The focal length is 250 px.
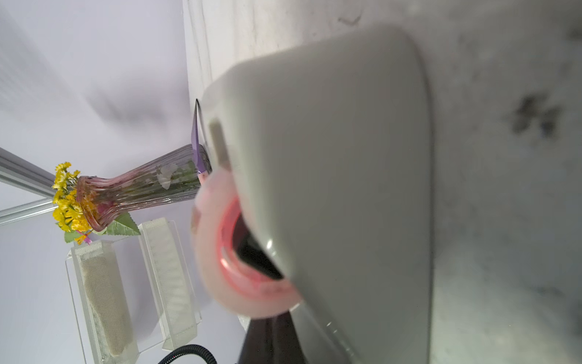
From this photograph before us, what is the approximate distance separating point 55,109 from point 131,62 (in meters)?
0.173

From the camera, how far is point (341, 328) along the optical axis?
2.94 inches

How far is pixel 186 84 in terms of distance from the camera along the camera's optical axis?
475mm

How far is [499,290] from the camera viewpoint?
66 mm

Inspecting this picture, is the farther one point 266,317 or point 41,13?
point 41,13

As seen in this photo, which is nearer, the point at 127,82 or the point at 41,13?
the point at 41,13

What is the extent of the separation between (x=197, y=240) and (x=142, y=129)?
1.984 ft

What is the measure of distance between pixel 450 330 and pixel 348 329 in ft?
0.109

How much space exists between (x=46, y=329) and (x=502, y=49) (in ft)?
3.399

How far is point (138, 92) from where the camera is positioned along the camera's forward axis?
0.445 metres

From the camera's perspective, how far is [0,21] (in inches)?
9.81

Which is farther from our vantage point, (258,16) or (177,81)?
(177,81)

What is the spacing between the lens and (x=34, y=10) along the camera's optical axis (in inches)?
10.04

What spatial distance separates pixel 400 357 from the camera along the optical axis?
0.087 metres

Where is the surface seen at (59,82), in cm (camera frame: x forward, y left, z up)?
(35.2, 36.7, 14.7)

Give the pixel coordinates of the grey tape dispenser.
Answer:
[339,186]

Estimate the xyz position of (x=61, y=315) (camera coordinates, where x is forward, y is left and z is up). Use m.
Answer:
(0.664, 0.669, -0.362)

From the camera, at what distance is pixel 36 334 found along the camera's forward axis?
2.096 ft
